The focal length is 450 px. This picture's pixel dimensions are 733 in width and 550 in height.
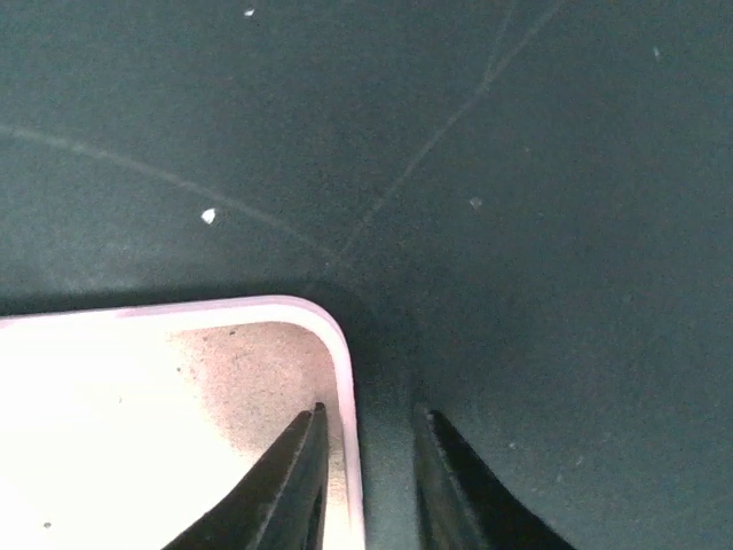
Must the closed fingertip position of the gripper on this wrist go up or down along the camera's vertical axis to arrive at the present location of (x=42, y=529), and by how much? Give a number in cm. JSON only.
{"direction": "down", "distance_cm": 2.0}

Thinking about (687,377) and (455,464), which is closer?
(455,464)

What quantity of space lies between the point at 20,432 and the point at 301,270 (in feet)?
0.21

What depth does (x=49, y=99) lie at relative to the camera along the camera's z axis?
0.283ft

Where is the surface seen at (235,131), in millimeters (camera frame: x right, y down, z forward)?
(-26, -29, 90)

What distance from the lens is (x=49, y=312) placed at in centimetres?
9.3

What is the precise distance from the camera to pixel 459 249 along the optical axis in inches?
3.82

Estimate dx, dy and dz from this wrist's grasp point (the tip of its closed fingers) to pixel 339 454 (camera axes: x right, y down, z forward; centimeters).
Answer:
(-0.7, 0.5, 0.1)

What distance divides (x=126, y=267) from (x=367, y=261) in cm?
5.0

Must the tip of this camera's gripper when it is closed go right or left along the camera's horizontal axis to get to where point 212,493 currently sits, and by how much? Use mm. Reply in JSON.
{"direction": "left", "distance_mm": 33}

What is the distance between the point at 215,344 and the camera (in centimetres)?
8.9

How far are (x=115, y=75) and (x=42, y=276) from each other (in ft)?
0.14

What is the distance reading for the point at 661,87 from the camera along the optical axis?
0.10 meters

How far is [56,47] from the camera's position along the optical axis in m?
0.09

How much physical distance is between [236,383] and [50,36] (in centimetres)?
7.5

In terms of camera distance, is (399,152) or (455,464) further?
(399,152)

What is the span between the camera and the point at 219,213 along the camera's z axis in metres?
0.09

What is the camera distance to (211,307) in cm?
9.0

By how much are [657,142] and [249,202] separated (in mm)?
88

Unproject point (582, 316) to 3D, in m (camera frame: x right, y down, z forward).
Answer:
(0.049, 0.009, 0.102)

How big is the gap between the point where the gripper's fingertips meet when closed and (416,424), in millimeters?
11

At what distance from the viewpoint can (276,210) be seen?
9.3 cm

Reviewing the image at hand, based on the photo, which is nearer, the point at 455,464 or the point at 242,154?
the point at 455,464

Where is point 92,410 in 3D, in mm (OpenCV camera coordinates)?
(-55, 27, 89)

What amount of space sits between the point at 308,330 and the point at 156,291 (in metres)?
0.03
